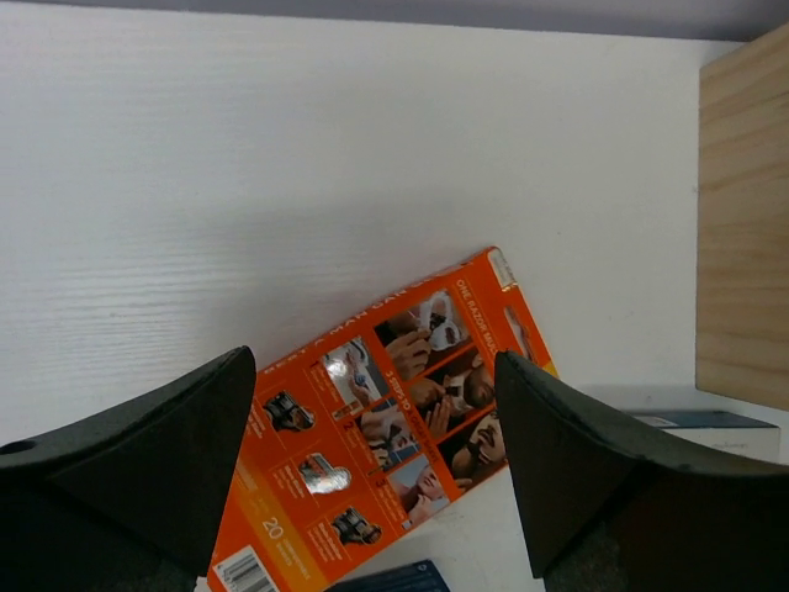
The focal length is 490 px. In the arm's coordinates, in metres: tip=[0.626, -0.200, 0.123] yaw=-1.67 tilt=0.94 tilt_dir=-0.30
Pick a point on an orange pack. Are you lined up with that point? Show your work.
Orange pack: at (374, 428)
Spot straight below the gripper: (342, 344)
Offset right in the image ≈ 0.015 m
Offset up in the image ≈ -0.039 m
Image right, in the arm's axes = (cos(yaw), sin(yaw)) = (cos(-1.67), sin(-1.67)) = (-0.099, -0.995)
Image up, in the arm's axes = (-sin(yaw), cos(yaw)) = (0.995, -0.099)
Move = offset right × image right + offset up × image up = 0.015 × (-0.099, -0.995) + (-0.039) × (0.995, -0.099) = (-0.040, -0.011) m
New position = tip + move = (0.626, -0.200) + (-0.040, -0.011) = (0.586, -0.211) m
Distance to move = √((-0.040)² + (-0.011)²) = 0.041 m
Lined up (within 0.02 m)? 0.041 ≥ 0.02, so no
